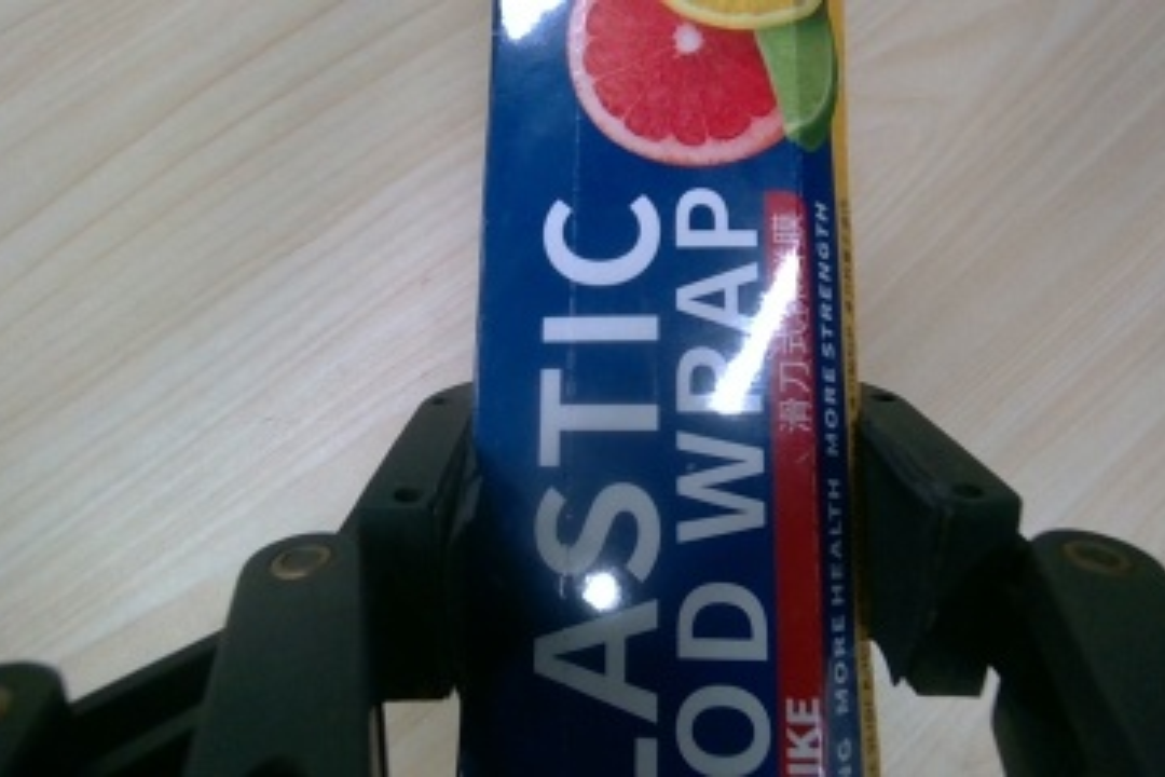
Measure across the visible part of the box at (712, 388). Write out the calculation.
True size ≈ 4.6 cm
Edges: (477, 388), (855, 388)
Size in the image = 855 - 477 = 378 px
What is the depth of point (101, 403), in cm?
19.3
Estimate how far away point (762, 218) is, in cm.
8.7
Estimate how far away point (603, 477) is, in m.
0.08
